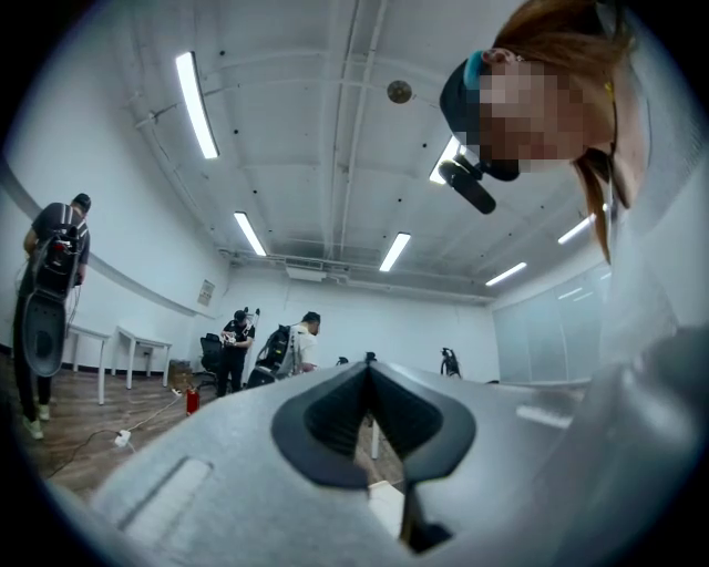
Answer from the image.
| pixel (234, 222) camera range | 2.75 m |
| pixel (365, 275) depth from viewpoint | 3.98 m |
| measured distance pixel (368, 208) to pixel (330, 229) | 0.79 m |
